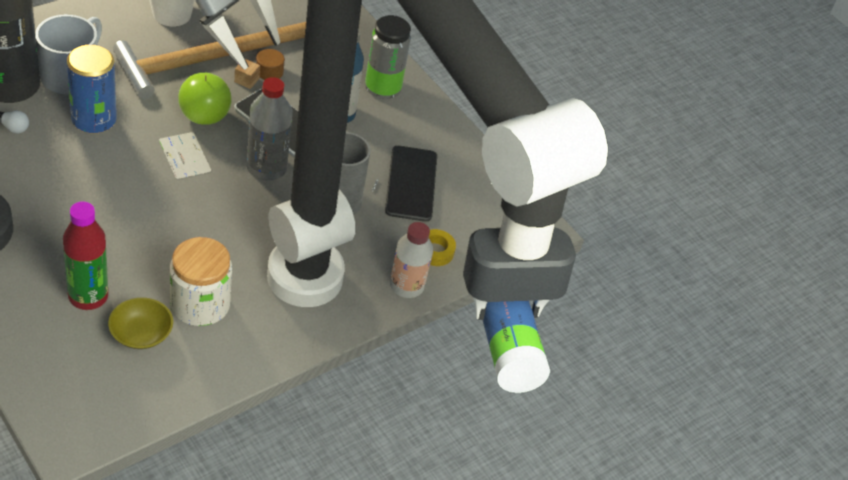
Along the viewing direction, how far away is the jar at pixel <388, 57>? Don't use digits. two hundred one centimetres
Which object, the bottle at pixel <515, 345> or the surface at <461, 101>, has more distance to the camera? the surface at <461, 101>
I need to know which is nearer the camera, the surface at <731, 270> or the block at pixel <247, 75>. the block at pixel <247, 75>
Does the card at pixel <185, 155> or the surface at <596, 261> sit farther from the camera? the surface at <596, 261>
